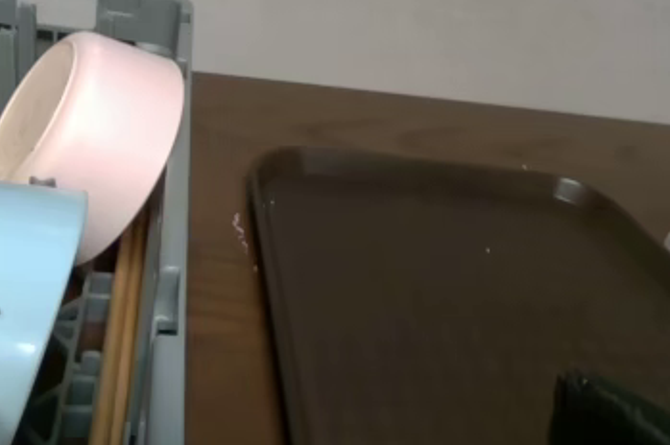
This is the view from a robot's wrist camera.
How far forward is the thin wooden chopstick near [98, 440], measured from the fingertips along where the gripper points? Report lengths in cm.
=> Roughly 9.9 centimeters
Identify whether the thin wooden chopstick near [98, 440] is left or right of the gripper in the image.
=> Left
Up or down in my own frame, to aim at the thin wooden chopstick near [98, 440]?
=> Down
